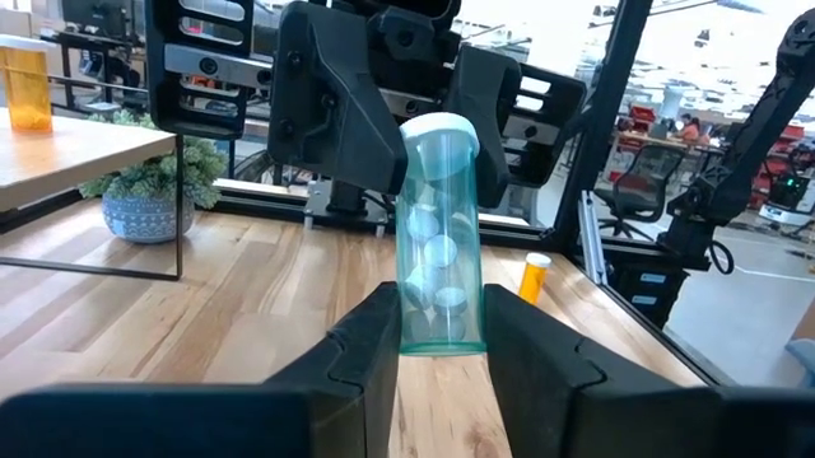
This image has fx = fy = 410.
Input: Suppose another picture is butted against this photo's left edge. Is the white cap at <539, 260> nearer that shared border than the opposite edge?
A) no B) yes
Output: A
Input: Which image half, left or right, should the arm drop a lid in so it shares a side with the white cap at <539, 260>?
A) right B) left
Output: A
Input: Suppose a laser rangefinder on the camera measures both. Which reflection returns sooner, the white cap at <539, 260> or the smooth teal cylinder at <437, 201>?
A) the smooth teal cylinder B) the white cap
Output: A
